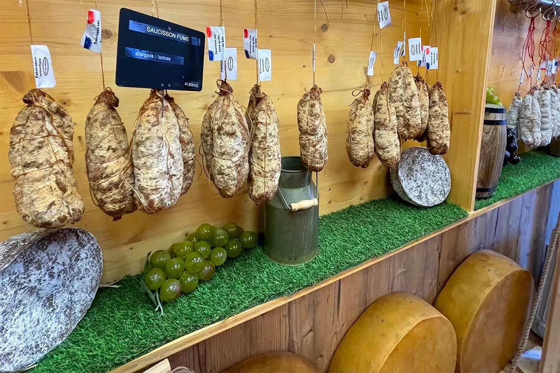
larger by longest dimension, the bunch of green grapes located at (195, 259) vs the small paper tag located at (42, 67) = bunch of green grapes
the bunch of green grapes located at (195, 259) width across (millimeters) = 85
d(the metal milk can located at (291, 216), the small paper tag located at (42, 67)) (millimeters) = 498
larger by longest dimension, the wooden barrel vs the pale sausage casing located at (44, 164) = wooden barrel
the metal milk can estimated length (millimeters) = 219
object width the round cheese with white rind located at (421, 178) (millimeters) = 160
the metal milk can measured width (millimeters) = 106
